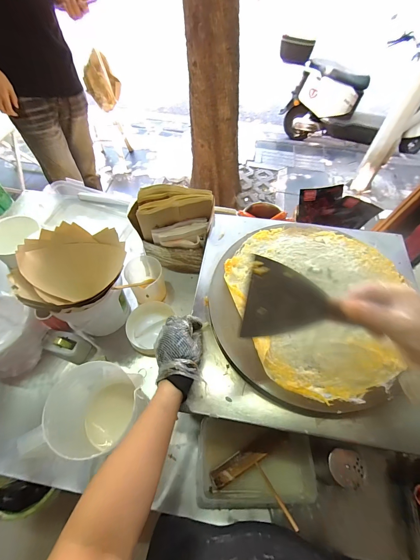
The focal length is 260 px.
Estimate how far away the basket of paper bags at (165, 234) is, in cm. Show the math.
Endpoints: (174, 184), (174, 271)
Real size ≈ 23.7 cm
Size in the image = 271 - 184 = 87 px
Depth = focal length * real size / size in the image = 260 * 23.7 / 87 = 70.8 cm
